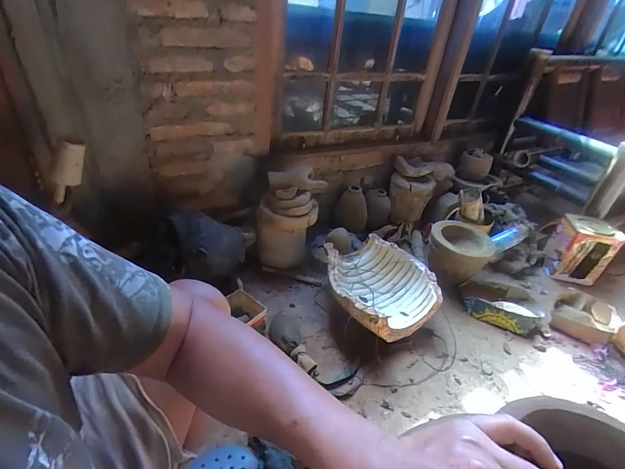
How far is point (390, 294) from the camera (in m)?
1.027
